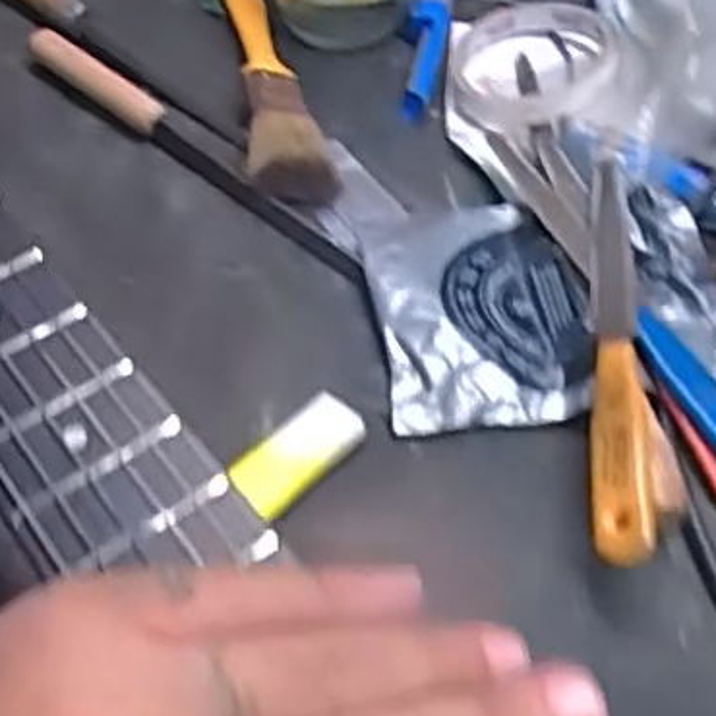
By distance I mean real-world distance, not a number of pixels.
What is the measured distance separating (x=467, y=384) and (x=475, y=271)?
2.20 inches

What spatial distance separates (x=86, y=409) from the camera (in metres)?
0.29

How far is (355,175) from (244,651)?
0.30 metres

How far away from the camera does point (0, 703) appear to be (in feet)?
0.73

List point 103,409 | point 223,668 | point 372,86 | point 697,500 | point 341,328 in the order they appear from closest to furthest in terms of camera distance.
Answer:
point 223,668
point 103,409
point 697,500
point 341,328
point 372,86

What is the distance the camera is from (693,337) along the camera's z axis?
0.42 m

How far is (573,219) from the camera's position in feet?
1.47

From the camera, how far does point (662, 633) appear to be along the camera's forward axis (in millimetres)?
348

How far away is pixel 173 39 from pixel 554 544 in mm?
337

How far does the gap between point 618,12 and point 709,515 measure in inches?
10.92

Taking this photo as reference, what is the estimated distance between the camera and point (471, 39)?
1.823 ft

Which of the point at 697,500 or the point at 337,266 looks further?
the point at 337,266

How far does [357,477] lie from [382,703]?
6.21 inches

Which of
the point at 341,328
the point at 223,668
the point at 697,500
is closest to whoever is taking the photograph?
the point at 223,668

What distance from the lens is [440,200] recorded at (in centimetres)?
48.3

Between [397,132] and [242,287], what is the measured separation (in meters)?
0.12

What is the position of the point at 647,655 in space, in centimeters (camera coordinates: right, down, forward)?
(8.6, 8.8, 34.2)

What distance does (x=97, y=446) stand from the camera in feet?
0.94

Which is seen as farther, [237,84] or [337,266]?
[237,84]

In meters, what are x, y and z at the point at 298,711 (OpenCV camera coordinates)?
(-0.012, 0.070, 0.229)

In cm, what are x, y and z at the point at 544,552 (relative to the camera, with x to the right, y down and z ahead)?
(5.9, 6.1, 36.3)

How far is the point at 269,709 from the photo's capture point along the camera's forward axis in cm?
22.7

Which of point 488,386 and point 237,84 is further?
point 237,84
